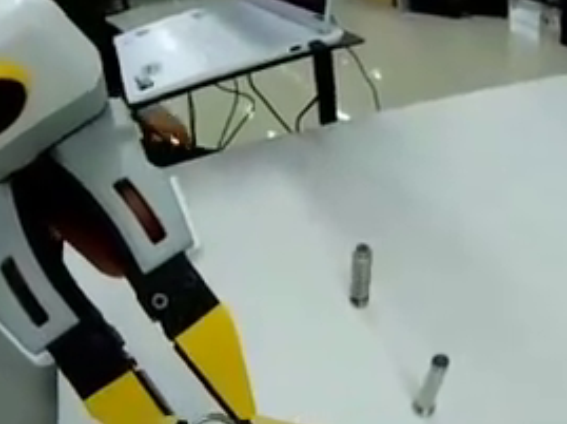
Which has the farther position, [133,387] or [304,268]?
[304,268]

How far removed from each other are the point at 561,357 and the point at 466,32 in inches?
176.83

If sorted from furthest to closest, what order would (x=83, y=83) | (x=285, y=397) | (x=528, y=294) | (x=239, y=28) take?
(x=239, y=28) → (x=528, y=294) → (x=285, y=397) → (x=83, y=83)

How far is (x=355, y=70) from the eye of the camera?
10.802 feet

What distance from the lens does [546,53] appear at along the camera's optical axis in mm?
3491

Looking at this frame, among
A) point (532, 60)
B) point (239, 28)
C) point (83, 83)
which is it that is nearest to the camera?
point (83, 83)

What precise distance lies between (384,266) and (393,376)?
0.117m

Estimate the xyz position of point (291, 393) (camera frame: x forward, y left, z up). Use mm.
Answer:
(302, -9, -129)

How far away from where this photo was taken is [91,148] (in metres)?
0.147

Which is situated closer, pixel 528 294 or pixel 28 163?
pixel 28 163

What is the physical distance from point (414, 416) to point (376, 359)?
0.186 feet

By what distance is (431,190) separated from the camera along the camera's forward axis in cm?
49.0

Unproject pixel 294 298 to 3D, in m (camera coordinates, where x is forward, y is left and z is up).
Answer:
(0.378, -0.010, -0.074)

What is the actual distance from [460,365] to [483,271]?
11.1cm

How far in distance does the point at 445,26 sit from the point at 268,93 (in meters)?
2.546

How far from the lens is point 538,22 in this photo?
4033 millimetres

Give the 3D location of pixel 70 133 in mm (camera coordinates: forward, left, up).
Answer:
(144, 75, 29)

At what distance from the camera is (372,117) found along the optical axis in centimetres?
65.8

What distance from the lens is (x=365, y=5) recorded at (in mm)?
4995

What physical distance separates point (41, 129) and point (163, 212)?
0.051m

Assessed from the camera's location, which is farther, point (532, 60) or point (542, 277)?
point (532, 60)

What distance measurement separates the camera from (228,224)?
472 millimetres

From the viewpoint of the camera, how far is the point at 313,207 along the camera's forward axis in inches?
19.06
